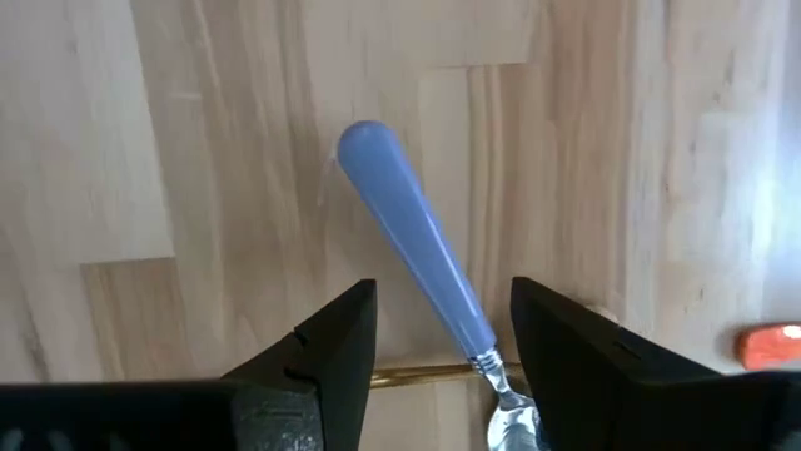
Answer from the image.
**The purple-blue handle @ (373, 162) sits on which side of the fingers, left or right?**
left

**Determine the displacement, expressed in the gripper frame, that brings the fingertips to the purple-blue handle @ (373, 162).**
Left: 0.022 m, up: 0.029 m, forward: 0.036 m.

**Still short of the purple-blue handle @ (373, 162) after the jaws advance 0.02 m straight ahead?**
Yes.

